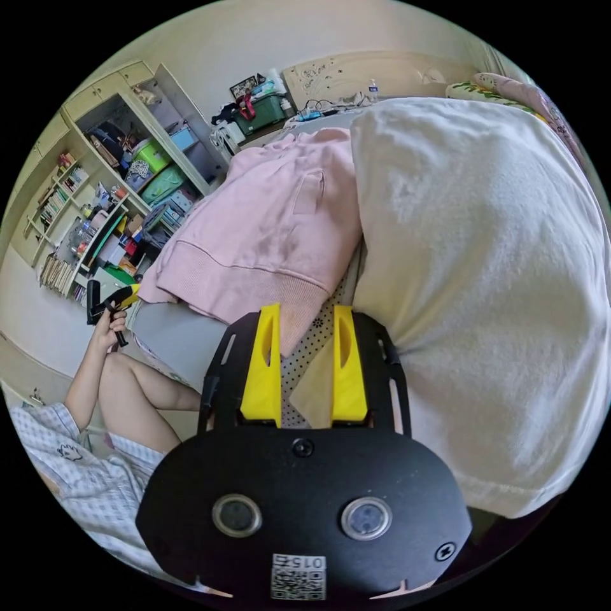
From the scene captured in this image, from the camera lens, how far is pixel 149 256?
1956mm

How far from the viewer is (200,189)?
6.254 feet

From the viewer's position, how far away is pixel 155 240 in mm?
1476
